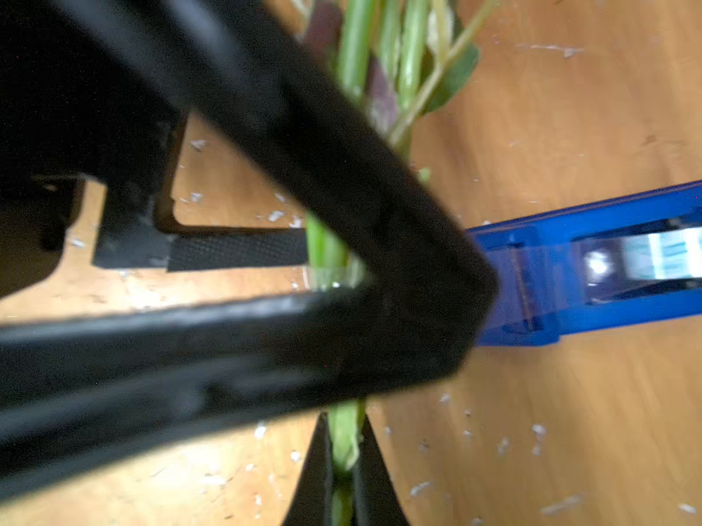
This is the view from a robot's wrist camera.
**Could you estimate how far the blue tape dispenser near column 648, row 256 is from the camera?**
Its depth is about 13.2 cm.

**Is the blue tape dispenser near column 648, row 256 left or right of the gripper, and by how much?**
Should be 13.9 cm to the right.

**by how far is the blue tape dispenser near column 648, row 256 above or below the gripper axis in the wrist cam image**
Roughly 3.1 cm up.

